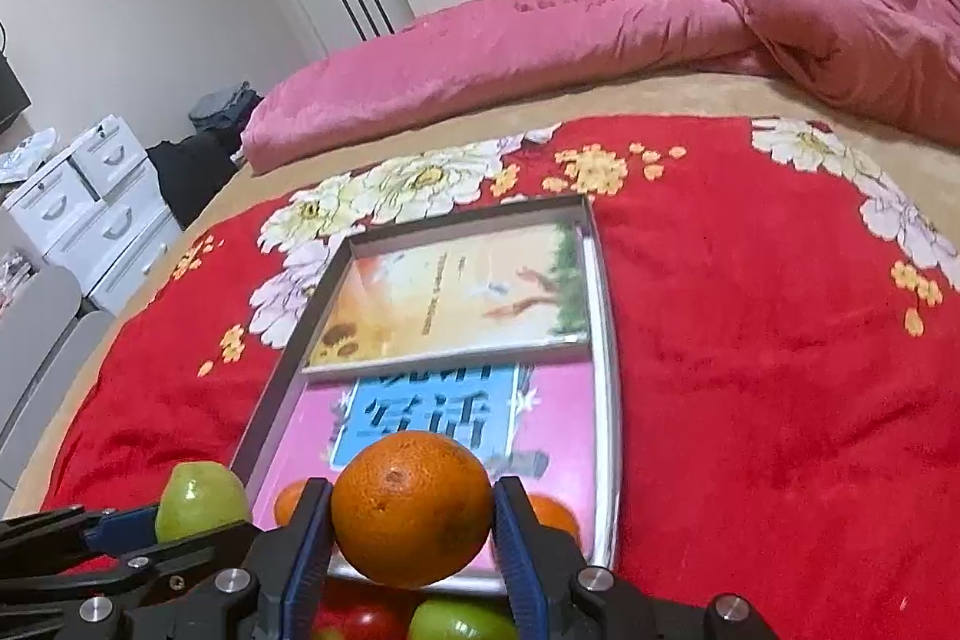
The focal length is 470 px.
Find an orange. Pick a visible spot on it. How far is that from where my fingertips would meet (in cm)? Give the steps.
Where the fingertips would meet: at (420, 498), depth ≈ 12.9 cm
Orange: at (413, 507), depth ≈ 10.2 cm
Ahead = object depth - fingertip depth = 10.2 - 12.9 = -2.7 cm
Right of the fingertips ≈ -0.2 cm
Down from the fingertips ≈ -0.6 cm
Total distance = √(ahead² + right² + down²) = √((-2.7)² + (-0.2)² + (-0.6)²) = 2.8 cm
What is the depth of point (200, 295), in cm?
52.7
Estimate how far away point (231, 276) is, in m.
0.523
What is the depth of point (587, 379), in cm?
26.6
